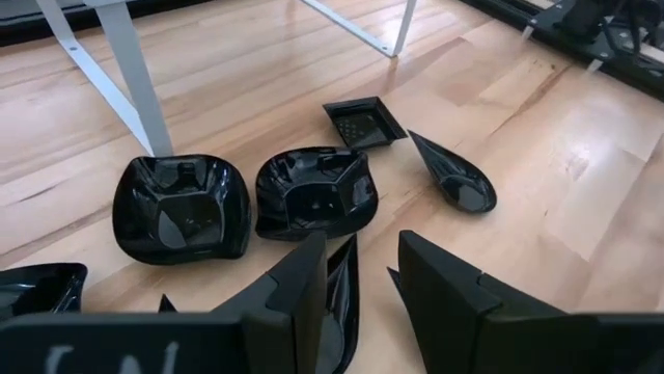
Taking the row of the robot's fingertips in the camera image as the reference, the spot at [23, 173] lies above it.
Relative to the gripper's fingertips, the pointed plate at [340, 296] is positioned 0.6 cm left, 8.1 cm down and 8.1 cm forward.
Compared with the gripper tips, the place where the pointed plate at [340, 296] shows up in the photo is lower.
